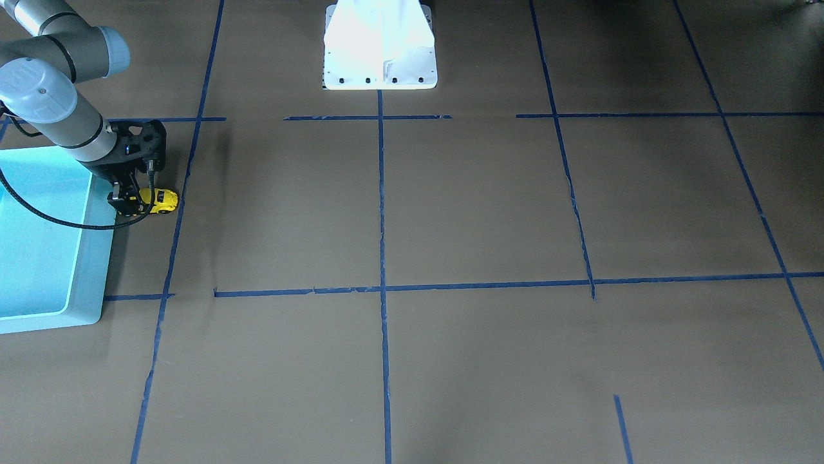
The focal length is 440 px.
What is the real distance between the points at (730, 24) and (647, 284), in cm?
83.3
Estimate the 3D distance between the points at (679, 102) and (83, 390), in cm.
135.7
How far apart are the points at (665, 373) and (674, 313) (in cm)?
12.1
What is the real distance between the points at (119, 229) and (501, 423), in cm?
78.4
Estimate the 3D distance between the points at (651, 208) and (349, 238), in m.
0.631
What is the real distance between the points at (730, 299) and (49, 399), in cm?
122.2
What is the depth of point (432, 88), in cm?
103.0
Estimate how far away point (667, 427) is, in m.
0.755
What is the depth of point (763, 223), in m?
0.930
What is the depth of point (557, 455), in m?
0.730
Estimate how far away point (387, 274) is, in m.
0.845
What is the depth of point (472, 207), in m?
0.915
